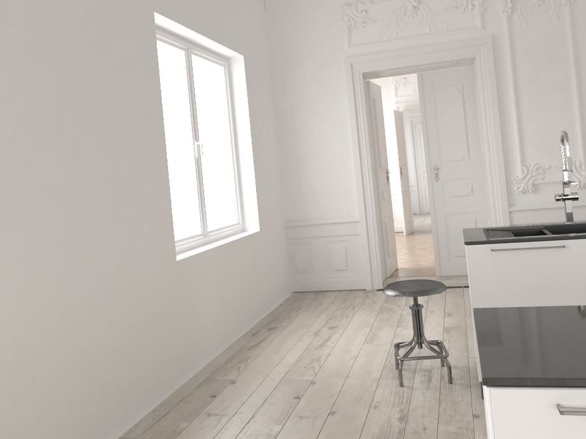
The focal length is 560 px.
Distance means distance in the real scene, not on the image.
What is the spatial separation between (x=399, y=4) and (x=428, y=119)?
1374 mm

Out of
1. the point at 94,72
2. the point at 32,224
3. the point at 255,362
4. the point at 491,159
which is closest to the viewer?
the point at 32,224

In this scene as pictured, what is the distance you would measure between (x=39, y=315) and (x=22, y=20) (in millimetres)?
1413

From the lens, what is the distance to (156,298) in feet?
12.1

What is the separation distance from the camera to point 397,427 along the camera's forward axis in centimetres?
299

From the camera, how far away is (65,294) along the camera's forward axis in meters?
2.87

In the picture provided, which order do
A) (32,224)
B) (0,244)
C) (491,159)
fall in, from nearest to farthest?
(0,244) < (32,224) < (491,159)

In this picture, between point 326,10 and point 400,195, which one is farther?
point 400,195

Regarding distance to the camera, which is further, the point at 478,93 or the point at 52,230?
the point at 478,93

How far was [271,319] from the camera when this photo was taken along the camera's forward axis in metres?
5.43

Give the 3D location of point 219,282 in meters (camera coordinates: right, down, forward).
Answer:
(-0.60, 0.51, 4.64)

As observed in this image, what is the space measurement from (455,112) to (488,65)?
0.81 metres

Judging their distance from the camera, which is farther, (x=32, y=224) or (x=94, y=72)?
(x=94, y=72)

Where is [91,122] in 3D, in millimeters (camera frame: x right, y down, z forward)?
(-1132, -544, 3124)

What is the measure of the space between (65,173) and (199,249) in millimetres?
1735

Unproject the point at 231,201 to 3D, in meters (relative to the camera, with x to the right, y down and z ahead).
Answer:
(-0.62, -0.18, 5.60)

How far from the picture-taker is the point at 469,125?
20.9 ft

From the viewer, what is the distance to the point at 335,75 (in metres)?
6.16

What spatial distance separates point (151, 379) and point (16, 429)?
111 centimetres

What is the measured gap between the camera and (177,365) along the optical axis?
12.9ft

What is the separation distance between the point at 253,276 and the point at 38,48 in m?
3.15

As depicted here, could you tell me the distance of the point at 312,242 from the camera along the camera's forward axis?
21.1 feet

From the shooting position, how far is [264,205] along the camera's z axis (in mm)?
5839
